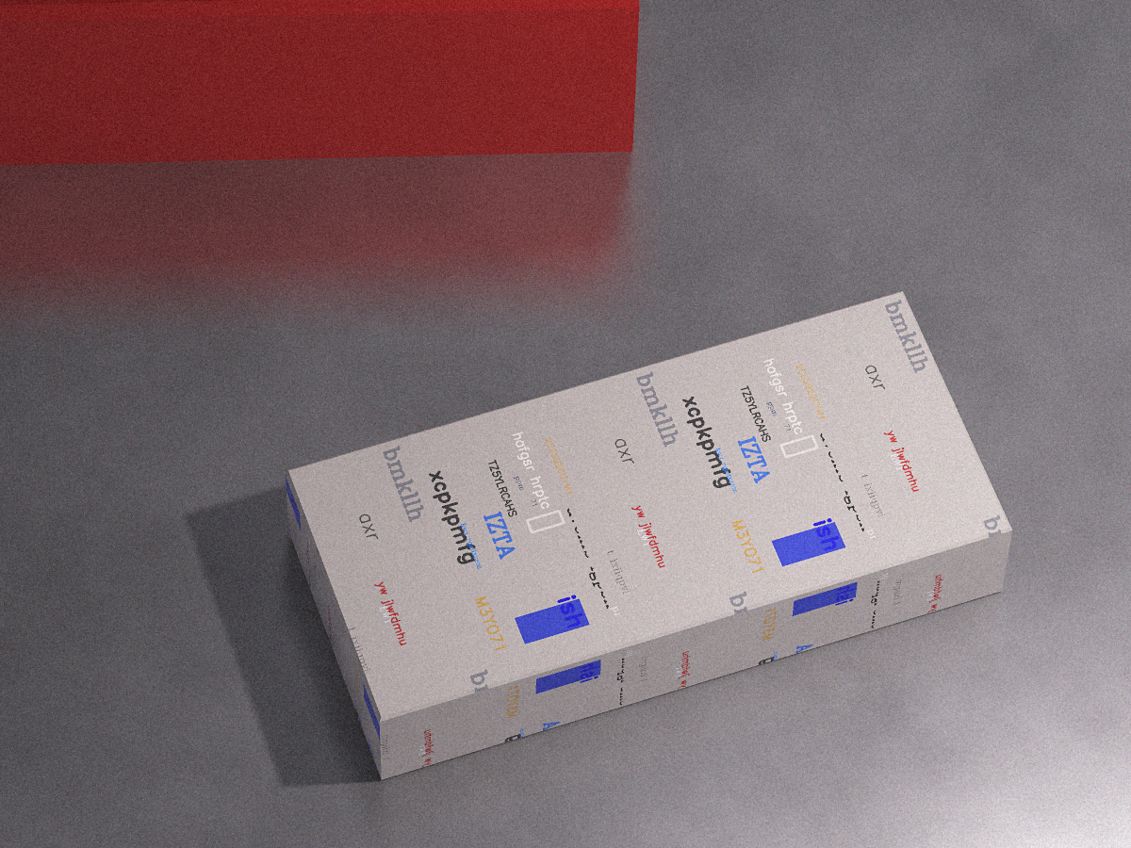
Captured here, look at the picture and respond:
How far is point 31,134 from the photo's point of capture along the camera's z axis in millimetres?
1535

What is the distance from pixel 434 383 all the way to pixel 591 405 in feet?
0.217

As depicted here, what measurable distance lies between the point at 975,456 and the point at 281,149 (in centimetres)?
24.3

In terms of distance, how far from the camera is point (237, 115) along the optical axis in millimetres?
1531

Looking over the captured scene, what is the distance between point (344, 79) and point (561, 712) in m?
0.210

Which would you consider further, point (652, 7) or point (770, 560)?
point (652, 7)

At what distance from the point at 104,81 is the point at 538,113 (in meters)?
0.132

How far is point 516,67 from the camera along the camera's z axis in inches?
59.64

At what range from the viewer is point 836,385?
1.469 meters

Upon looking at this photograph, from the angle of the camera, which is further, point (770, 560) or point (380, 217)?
point (380, 217)

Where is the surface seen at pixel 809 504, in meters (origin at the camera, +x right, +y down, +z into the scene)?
(0.070, 0.023, 1.448)

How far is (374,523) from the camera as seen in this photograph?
1442 millimetres

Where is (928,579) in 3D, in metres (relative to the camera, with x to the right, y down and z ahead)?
(0.105, 0.045, 1.453)

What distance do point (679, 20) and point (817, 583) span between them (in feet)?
0.752

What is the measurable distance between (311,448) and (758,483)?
0.139 m

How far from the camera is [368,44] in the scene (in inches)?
59.14

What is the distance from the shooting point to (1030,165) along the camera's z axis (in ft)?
5.101

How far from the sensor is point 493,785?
144.1cm

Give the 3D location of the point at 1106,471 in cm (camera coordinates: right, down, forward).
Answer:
(16.1, 1.4, 149.8)

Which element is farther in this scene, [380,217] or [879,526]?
[380,217]

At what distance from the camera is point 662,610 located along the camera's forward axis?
4.688 feet
